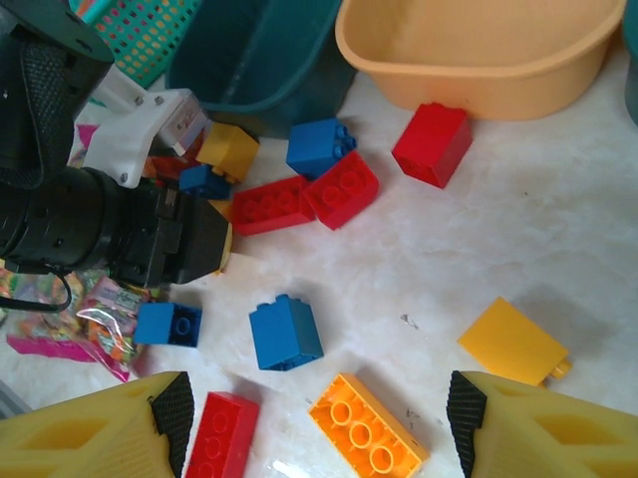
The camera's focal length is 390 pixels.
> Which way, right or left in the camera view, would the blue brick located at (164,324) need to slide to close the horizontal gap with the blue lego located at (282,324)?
right
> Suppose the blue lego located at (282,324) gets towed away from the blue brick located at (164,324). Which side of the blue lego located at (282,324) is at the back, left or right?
left
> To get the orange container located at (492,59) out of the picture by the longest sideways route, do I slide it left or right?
left
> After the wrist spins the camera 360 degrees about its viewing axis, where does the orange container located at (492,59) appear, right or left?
right
